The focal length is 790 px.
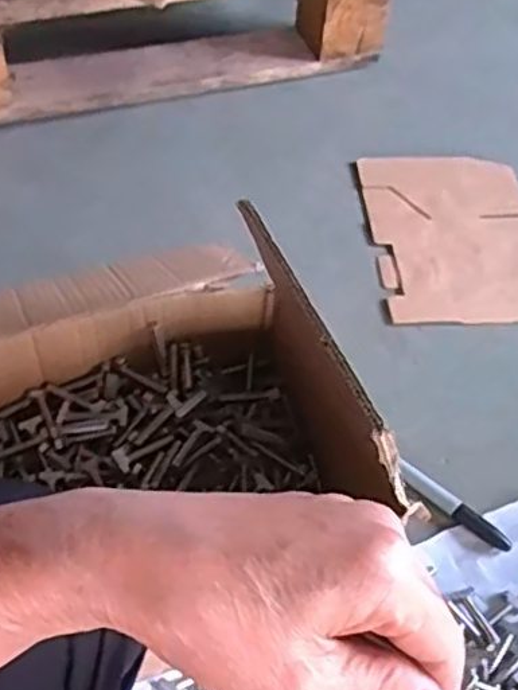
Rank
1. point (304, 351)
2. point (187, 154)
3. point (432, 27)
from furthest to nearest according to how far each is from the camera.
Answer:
point (432, 27) → point (187, 154) → point (304, 351)

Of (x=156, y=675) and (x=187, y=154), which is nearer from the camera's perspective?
(x=156, y=675)

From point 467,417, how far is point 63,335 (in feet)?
1.408

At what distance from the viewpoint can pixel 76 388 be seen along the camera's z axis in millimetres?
688

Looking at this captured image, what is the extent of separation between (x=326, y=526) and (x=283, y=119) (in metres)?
0.916

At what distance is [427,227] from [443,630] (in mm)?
794

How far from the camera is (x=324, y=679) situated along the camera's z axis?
218 mm

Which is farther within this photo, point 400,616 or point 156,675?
point 156,675

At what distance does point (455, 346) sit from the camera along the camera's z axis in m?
0.885

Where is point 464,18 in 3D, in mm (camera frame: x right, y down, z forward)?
(310, -494, 1297)

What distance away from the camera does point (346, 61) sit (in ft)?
3.751

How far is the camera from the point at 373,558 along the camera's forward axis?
8.54 inches

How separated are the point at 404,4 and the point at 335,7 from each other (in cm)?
25.8

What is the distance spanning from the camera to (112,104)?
1071 millimetres

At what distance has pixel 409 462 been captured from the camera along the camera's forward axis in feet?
2.587

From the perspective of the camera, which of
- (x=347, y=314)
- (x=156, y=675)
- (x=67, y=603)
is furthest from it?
(x=347, y=314)

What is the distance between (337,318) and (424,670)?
65.5 cm

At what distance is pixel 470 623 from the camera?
678mm

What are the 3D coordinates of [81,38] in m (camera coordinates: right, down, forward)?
(-0.240, -0.405, 1.083)

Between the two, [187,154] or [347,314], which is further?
[187,154]

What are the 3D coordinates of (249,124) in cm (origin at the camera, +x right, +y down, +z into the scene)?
(-1.6, -28.1, 105.7)

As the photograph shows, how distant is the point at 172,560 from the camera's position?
0.706 ft

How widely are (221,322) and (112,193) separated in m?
0.355
